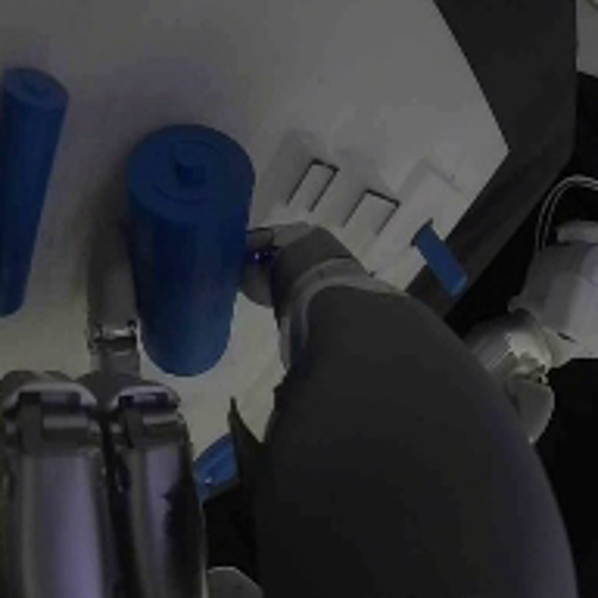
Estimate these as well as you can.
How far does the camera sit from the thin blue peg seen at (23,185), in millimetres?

71

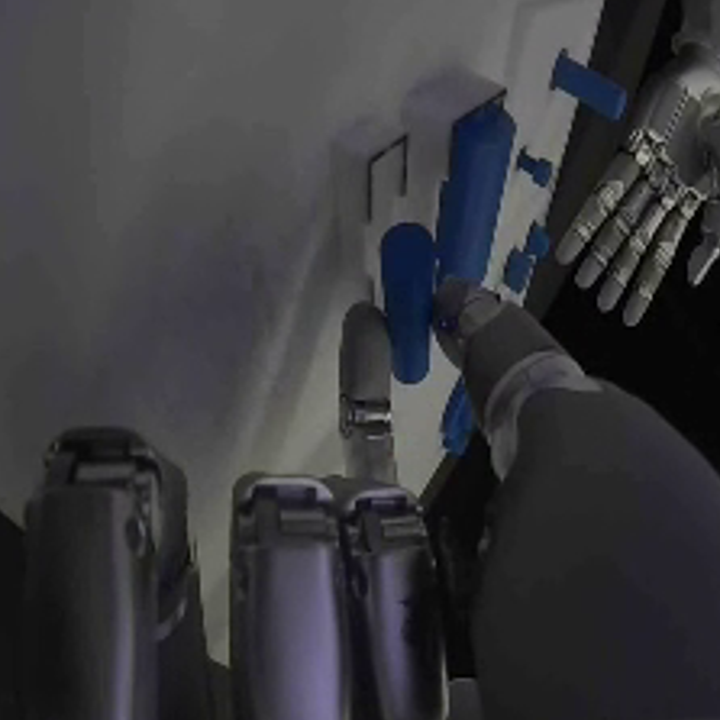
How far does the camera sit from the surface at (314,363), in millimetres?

173

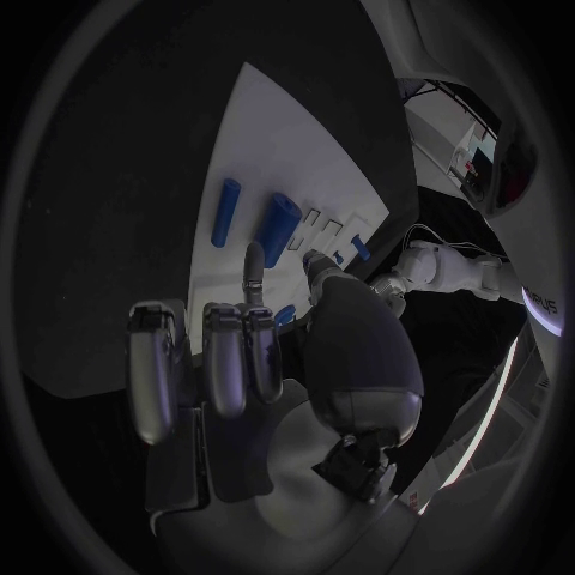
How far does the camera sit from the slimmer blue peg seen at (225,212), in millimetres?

118

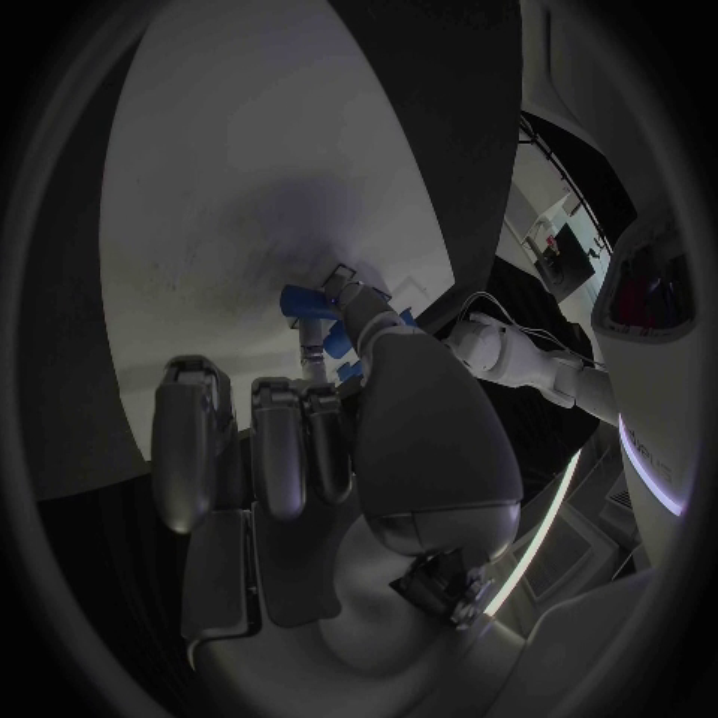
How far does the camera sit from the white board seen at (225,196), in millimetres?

60

